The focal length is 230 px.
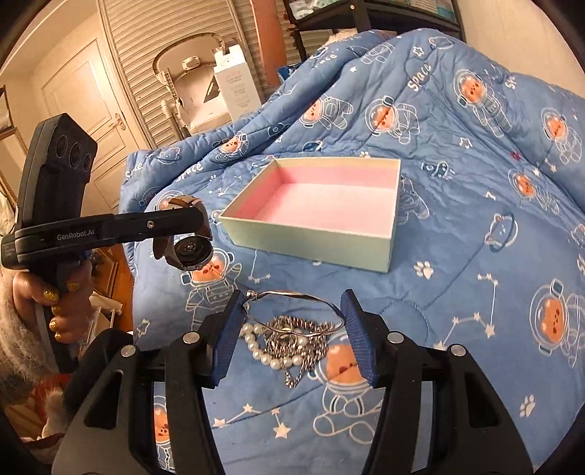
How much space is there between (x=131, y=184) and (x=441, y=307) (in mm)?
620

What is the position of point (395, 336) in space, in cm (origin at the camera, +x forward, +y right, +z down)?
(7.3, 3.9, 3.8)

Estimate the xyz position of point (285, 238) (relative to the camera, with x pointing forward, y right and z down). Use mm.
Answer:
(230, -7, 2)

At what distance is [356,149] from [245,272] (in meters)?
0.309

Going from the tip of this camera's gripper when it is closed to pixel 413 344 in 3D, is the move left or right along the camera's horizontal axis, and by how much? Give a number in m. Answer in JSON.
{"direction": "right", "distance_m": 0.043}

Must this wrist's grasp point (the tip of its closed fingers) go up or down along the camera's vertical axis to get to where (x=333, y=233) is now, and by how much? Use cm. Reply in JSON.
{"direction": "up", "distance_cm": 3.8}

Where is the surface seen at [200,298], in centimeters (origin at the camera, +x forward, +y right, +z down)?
(23.4, -10.5, 7.1)

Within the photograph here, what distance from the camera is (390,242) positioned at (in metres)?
0.176

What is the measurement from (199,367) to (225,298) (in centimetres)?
16.9

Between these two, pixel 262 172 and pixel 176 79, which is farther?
pixel 176 79

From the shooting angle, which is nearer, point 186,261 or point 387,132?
point 186,261

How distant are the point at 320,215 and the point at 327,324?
0.151m

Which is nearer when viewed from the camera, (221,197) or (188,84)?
(221,197)

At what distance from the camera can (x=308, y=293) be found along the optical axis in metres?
0.212

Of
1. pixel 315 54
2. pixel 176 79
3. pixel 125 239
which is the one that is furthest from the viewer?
pixel 176 79

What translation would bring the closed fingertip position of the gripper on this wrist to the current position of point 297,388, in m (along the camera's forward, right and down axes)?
(0.020, 0.003, 0.086)

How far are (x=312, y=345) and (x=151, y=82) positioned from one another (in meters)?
1.699

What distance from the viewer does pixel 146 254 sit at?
1.049 ft

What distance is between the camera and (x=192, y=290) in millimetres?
244

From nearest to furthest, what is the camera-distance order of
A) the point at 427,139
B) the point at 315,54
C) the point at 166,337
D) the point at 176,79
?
1. the point at 166,337
2. the point at 427,139
3. the point at 315,54
4. the point at 176,79

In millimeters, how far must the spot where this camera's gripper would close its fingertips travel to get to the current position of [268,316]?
88

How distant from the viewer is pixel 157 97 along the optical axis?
1.100 meters

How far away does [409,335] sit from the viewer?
15.9 centimetres

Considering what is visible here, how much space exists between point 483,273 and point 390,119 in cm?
30.8

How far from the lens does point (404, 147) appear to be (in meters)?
0.343

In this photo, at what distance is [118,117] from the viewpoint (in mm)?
1409

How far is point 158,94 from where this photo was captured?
1.088 metres
